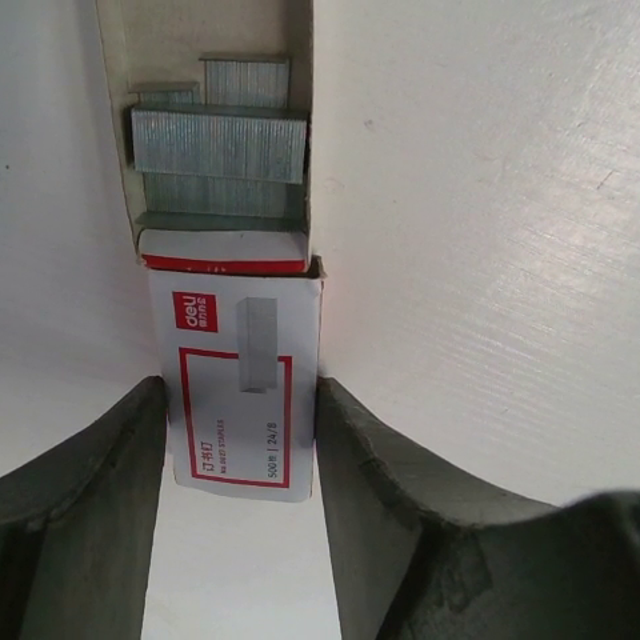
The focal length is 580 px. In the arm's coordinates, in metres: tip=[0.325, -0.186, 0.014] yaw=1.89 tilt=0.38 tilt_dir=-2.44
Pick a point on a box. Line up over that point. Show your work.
Box: pixel (236, 320)
Spot straight below the gripper: (239, 391)
Gap right in the image ≈ 0.002 m
Gap up in the image ≈ 0.027 m
Image right, in the arm's axes = (cos(yaw), sin(yaw)) = (cos(1.89), sin(1.89)) = (-0.314, 0.949)
Image up, in the arm's axes = (-sin(yaw), cos(yaw)) = (-0.949, -0.314)
Move = gap right × image right + gap up × image up = 0.002 × (-0.314, 0.949) + 0.027 × (-0.949, -0.314) = (-0.026, -0.007) m
Target = tip + move = (0.325, -0.186) + (-0.026, -0.007) = (0.299, -0.193) m
Distance to move = √((-0.026)² + (-0.007)²) = 0.027 m
Lined up already (within 0.02 m)? 0.027 ≥ 0.02, so no
